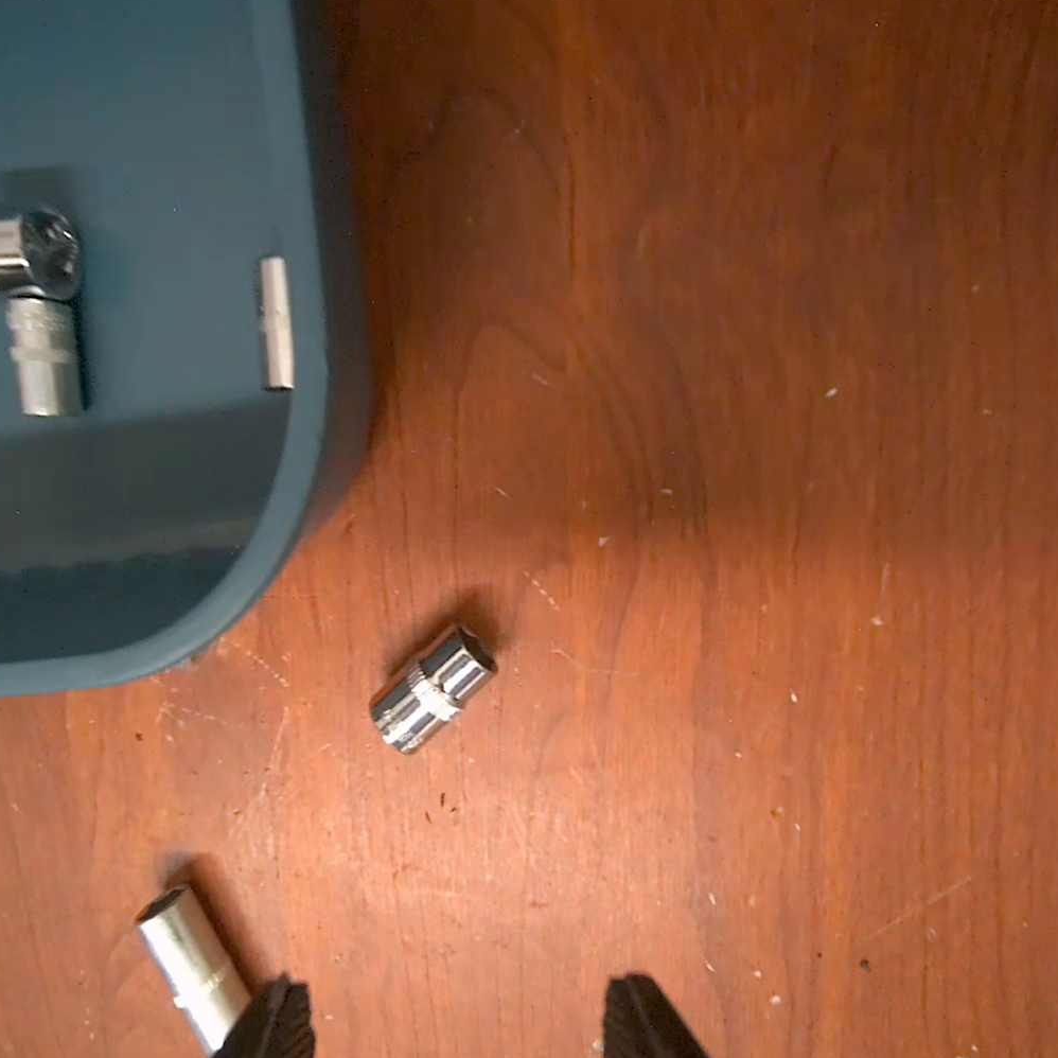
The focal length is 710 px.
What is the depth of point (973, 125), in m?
0.138
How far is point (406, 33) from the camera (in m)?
0.149
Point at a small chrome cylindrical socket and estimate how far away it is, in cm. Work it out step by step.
Pixel: (450, 670)
Opposite edges: (385, 740), (478, 641)
Span in the image = √((478 - 385)² + (740 - 641)²) = 136 px
Physical span ≈ 3.1 cm
Depth = focal length × physical span / span in the image = 710 × 3.1 / 136 = 16.2 cm
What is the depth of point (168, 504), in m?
0.176
